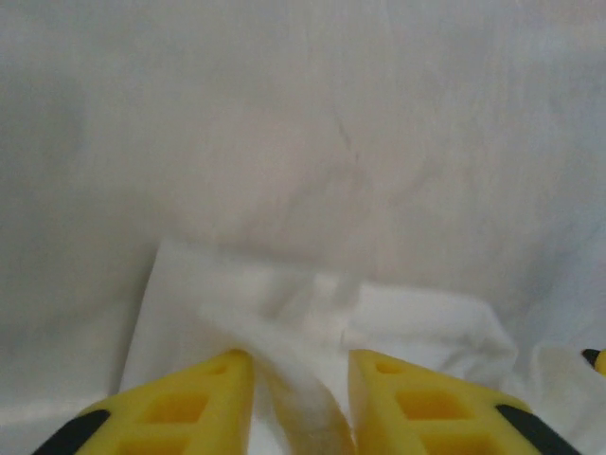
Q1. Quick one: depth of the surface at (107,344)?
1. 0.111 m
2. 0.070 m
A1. 1.

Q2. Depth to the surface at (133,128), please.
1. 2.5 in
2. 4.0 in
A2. 2.

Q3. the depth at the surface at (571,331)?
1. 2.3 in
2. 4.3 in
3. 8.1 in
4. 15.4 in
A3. 4.

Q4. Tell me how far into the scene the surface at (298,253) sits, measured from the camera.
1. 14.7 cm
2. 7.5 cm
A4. 1.

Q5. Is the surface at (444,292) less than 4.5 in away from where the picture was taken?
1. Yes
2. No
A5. 2.

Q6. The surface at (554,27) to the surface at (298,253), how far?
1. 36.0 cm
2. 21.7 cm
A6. 2.

